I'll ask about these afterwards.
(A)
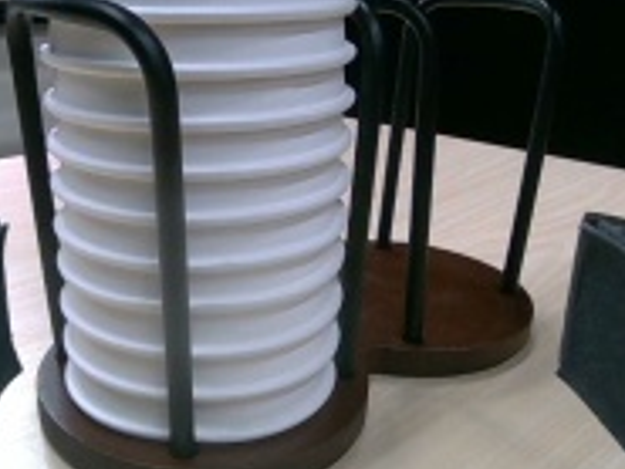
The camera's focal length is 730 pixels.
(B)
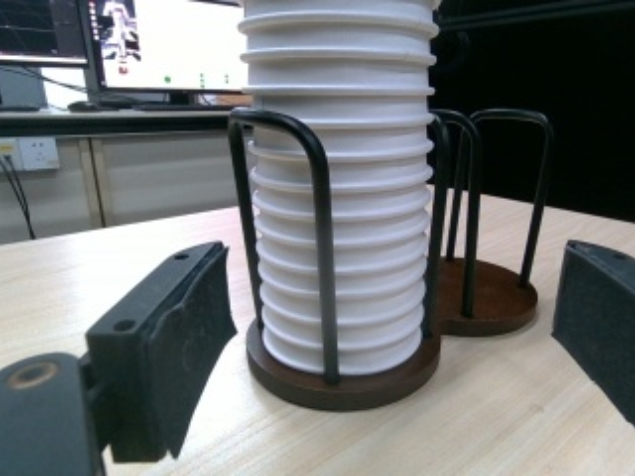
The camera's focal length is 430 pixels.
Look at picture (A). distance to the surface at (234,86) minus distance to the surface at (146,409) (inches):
-1.2
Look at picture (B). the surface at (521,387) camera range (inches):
8.1
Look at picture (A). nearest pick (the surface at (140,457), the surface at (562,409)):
surface at (140,457)
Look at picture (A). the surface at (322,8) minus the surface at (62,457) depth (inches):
-1.2
